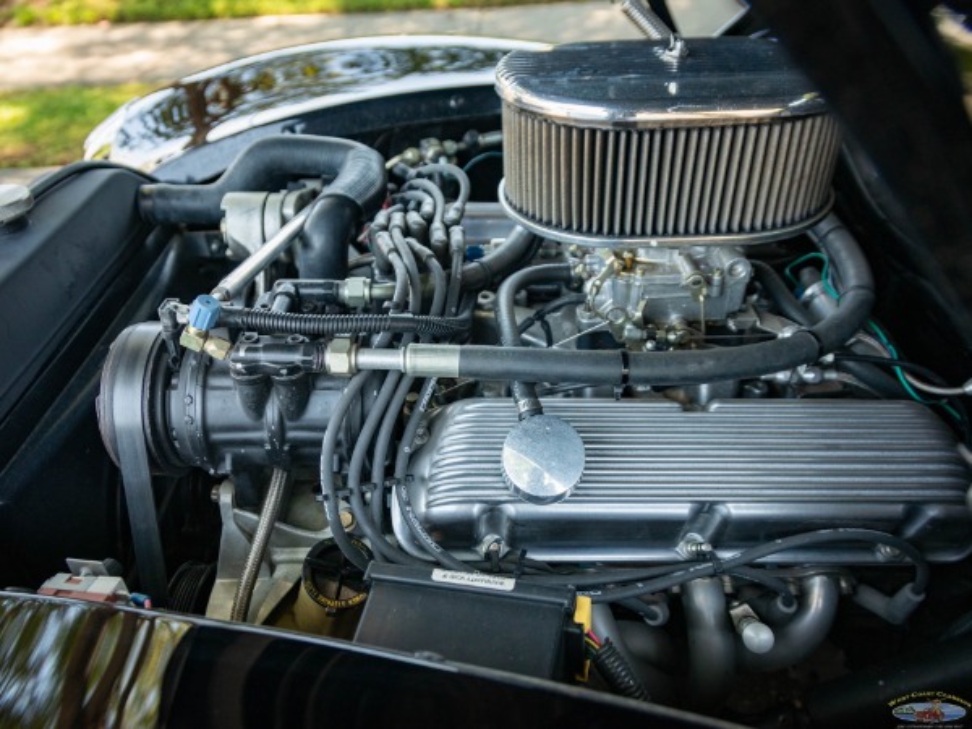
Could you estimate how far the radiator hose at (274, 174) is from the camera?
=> 1.359 m
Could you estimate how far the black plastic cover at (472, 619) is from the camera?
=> 0.947 m
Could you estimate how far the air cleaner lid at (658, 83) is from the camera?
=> 1.074 m
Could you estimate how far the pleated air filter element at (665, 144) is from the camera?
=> 1.054 m
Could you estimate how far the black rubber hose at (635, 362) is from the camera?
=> 1.056 m
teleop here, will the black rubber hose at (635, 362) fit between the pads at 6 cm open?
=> Yes
